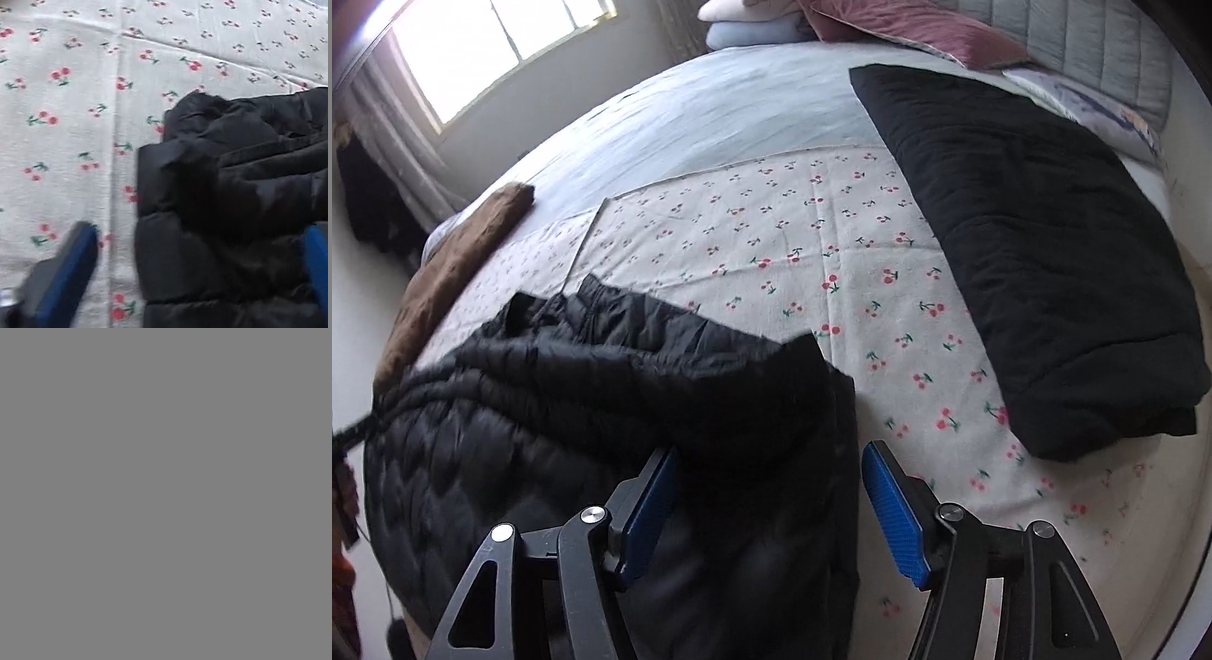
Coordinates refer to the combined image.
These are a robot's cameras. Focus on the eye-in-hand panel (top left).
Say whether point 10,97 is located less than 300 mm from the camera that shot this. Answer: Yes.
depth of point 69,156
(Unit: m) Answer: ~0.198 m.
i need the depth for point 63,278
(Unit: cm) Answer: ~8.2 cm.
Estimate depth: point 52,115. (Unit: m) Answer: ~0.209 m.
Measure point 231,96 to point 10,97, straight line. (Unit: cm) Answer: ~16.6 cm.
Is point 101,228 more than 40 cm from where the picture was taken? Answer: No.
